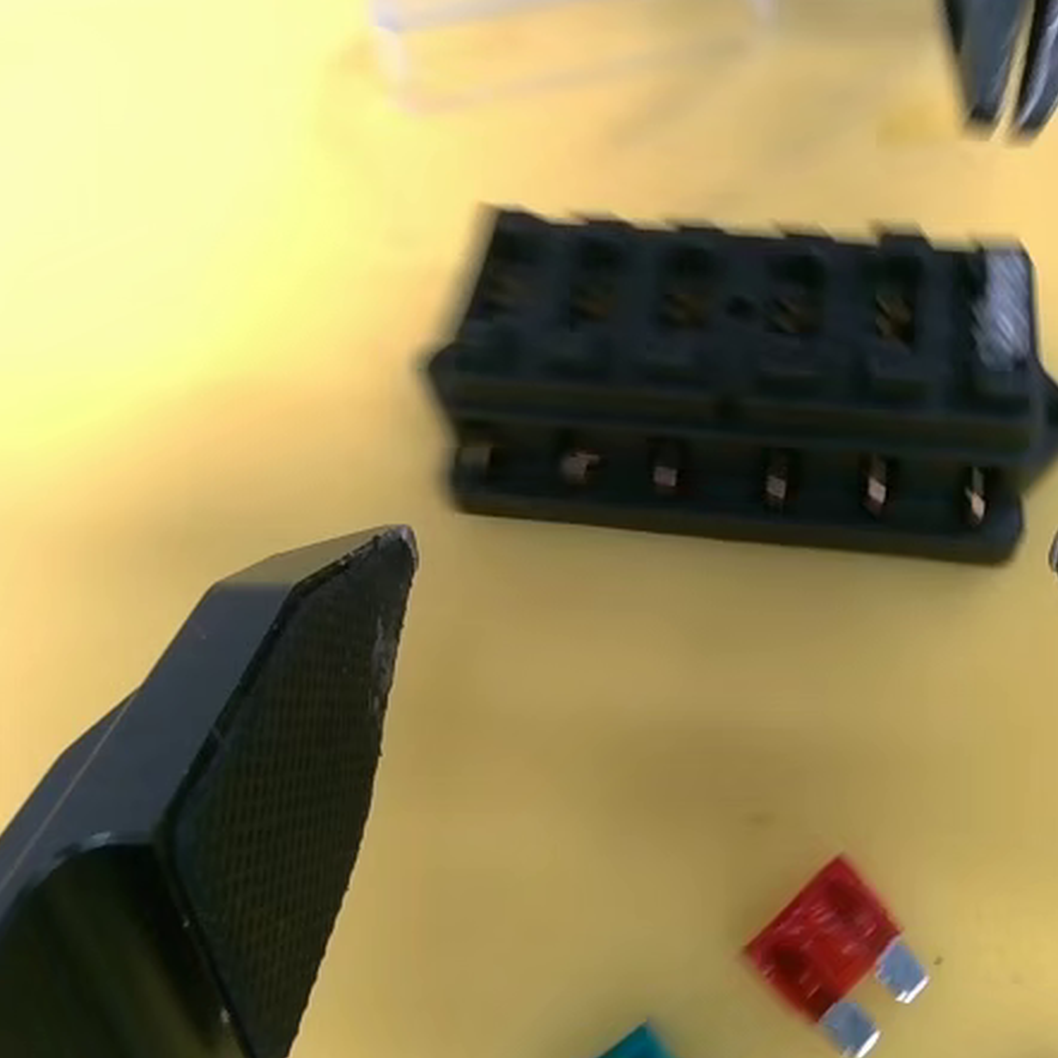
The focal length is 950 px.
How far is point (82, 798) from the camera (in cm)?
5.8
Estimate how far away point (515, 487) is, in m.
0.161
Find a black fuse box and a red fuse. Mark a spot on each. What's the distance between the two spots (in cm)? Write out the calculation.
Black fuse box: pixel (798, 388), depth ≈ 14.4 cm
Red fuse: pixel (834, 934), depth ≈ 12.9 cm
Offset across the image ≈ 7.7 cm
Depth offset = 14.4 - 12.9 = 1.5 cm
Straight-line distance = sqrt(offset across the image^2 + depth offset^2) = sqrt(7.7^2 + 1.5^2) = 7.8 cm
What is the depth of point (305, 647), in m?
0.074
